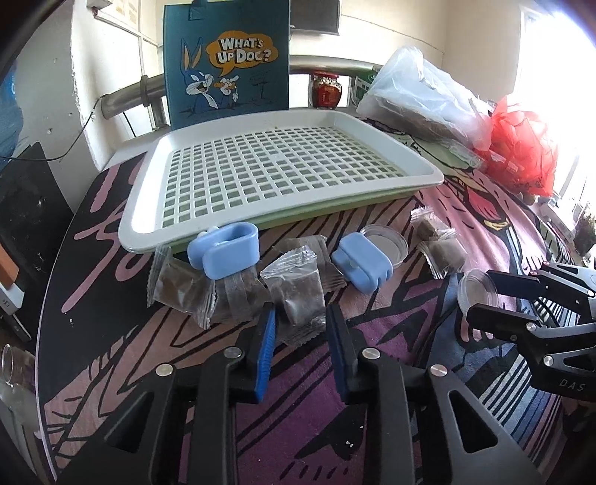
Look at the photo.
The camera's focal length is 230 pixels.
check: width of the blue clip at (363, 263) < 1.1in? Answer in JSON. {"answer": false}
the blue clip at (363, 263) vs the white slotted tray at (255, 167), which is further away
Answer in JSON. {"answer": "white slotted tray"}
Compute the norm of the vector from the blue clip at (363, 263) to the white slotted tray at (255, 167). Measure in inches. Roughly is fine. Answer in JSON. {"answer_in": 7}
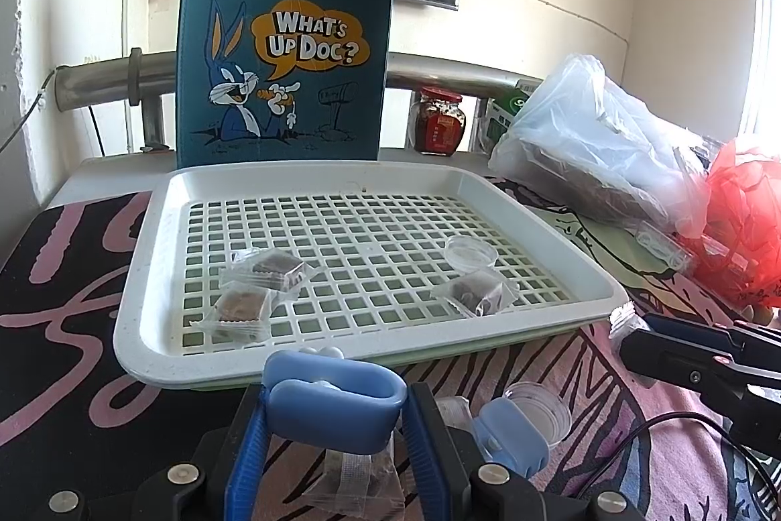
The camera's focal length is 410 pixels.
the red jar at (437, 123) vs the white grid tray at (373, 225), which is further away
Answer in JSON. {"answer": "red jar"}
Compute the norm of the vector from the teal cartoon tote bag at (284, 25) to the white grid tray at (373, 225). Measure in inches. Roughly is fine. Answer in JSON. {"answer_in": 11}
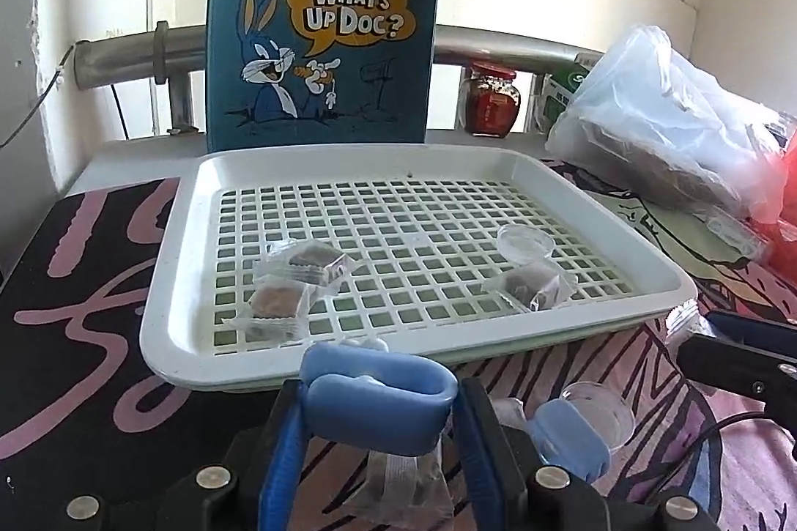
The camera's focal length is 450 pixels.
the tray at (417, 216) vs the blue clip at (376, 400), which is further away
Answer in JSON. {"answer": "tray"}
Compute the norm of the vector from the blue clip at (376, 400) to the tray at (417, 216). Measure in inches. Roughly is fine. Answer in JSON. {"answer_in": 10}
